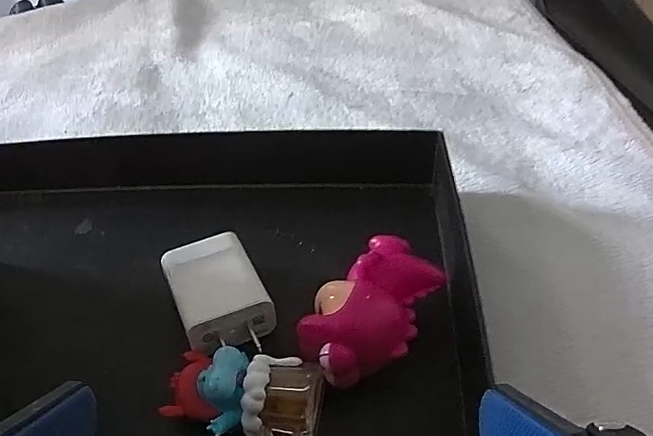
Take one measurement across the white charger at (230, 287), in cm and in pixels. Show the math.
True size ≈ 3.4 cm
Edges: (176, 308), (260, 277)
Size in pixels = √((260 − 176)² + (308 − 277)²) = 90 px
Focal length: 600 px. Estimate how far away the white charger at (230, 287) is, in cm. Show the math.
Depth = focal length × true size / size in pixels = 600 × 3.4 / 90 = 22.7 cm
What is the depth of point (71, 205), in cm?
30.8
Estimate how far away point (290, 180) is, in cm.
30.4
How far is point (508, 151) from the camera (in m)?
0.327
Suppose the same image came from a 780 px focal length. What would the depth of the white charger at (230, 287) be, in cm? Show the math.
Depth = focal length × true size / size in pixels = 780 × 3.4 / 90 = 29.5 cm
